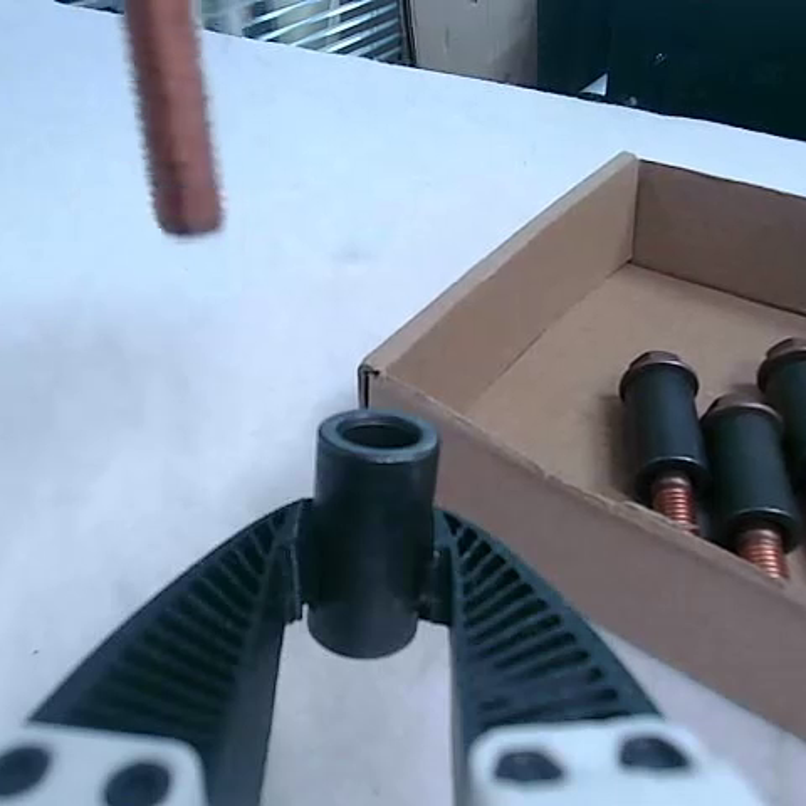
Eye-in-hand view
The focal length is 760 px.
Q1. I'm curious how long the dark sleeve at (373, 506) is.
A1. 41 millimetres

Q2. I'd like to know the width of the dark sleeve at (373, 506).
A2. 22 millimetres

